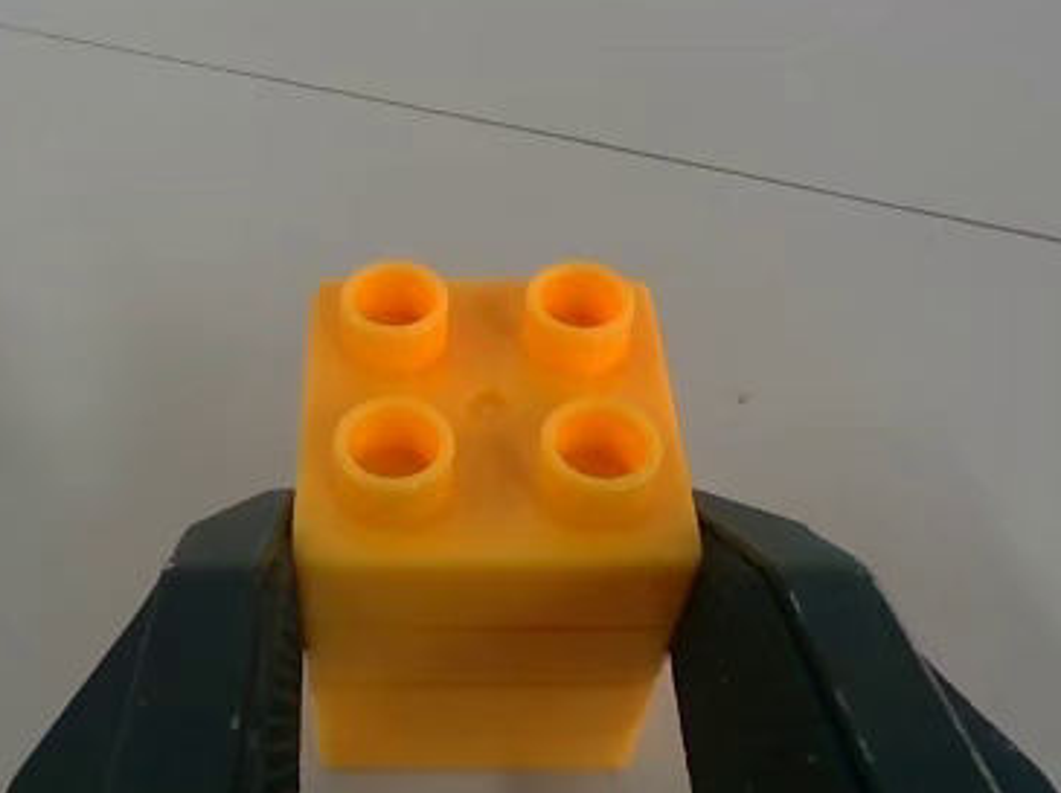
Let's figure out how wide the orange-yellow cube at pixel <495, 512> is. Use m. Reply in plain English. Side to side, the width of the orange-yellow cube at pixel <495, 512> is about 0.030 meters.
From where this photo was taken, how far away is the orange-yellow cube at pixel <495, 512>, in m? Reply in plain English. The z-distance from the camera to the orange-yellow cube at pixel <495, 512> is 0.087 meters.
